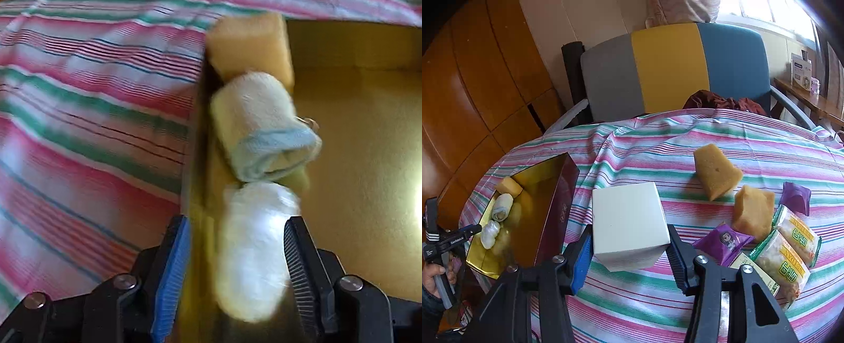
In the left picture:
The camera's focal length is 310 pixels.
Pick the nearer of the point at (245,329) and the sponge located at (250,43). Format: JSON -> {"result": "point at (245,329)"}
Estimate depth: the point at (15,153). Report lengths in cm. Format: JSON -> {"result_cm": 23.7}
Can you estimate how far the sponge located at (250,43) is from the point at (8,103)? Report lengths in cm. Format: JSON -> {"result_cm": 25.2}
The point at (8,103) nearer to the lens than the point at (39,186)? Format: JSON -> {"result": false}
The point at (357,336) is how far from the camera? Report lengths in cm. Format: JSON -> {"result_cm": 5.8}
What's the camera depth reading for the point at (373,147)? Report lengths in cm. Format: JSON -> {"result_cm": 20.7}
